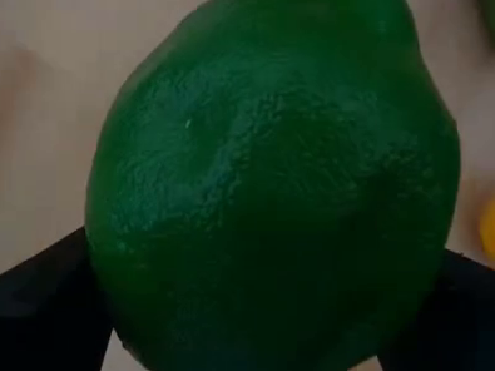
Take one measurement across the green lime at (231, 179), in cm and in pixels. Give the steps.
Real size: about 6.3 cm
Edge pixels: (89, 179), (458, 179)
Size in the image = 458 - 89 = 369 px
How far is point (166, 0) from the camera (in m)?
0.243
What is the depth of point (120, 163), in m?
0.069
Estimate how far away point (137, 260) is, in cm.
6.8
